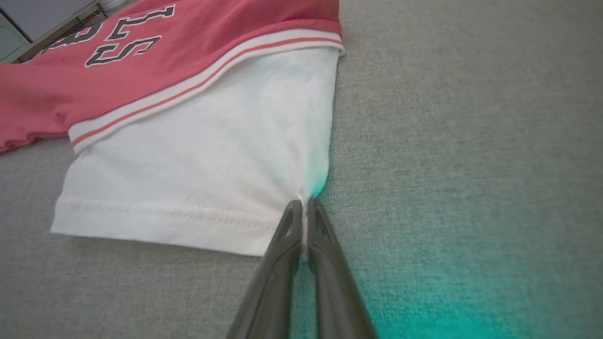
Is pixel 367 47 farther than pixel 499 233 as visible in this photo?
Yes

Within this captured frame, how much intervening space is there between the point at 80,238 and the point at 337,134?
13.4cm

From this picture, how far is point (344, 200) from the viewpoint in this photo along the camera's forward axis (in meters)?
0.09

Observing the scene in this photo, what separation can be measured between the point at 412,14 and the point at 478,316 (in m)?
0.18

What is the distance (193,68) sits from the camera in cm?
13.9

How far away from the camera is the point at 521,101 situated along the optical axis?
100mm

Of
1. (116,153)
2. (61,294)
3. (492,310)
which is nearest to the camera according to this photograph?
(492,310)

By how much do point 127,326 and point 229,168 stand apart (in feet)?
0.24

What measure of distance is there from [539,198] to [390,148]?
0.181 ft

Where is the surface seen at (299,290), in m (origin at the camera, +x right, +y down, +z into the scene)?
(-0.001, 0.037, 0.084)

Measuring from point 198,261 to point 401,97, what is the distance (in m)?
0.12

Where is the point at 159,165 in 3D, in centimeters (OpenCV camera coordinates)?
(-7.1, -1.2, 11.5)

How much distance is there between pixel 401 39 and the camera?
0.448 ft

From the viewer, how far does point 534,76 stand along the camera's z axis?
0.347 ft

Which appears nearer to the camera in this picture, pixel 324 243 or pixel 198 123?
pixel 324 243

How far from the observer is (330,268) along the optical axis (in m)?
0.07

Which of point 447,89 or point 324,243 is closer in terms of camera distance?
point 324,243

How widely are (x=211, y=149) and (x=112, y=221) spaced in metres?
0.06

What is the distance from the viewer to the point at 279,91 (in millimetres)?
124

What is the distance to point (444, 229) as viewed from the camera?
3.26 inches

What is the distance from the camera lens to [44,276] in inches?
4.09

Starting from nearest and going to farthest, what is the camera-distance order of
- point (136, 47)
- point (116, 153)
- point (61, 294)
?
point (61, 294) < point (116, 153) < point (136, 47)

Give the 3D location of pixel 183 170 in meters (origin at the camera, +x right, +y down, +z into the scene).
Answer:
(-0.057, -0.009, 0.112)
